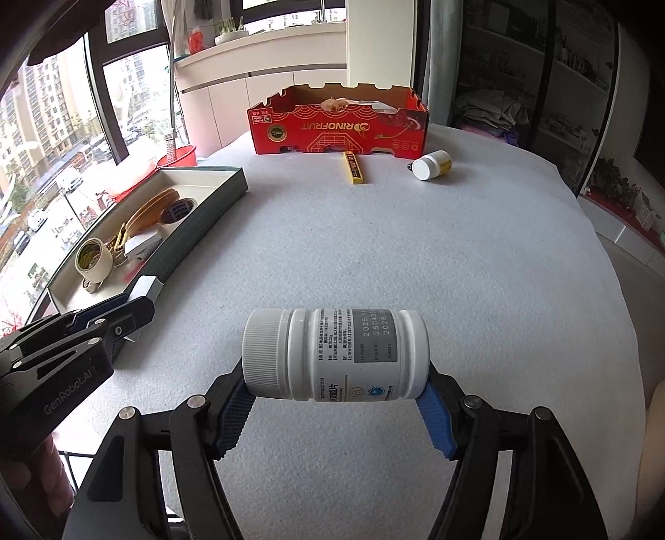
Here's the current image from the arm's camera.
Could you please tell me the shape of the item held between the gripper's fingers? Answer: It is roughly cylindrical.
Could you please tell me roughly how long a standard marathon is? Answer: About 42.2 kilometres
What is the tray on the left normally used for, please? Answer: Holding and organising small items
Would point x=392, y=325 be farther from the viewpoint than the red carton at x=336, y=130? Answer yes or no. Answer: No
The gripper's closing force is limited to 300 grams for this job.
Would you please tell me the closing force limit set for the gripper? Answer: The closing force limit is 300 grams.
Need to know the nearer one: the white pill bottle at x=335, y=355 or the grey tabletop at x=416, y=249. Answer: white pill bottle
How far off is the small bottle at x=432, y=165 from whoever took this picture (cm)? Number only. Answer: 30.1
What distance is the yellow bar at x=354, y=168 from the camera at (cm)? Number only. Answer: 33.1
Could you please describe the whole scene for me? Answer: A black gripper holds a white plastic bottle sideways above a table with a pale grey covering. A red cardboard box, a small yellow item and another white container sit further back, with a tray of assorted items on the left. Windows on the left look out over tall buildings, and there is a dark-framed glass cabinet on the right.
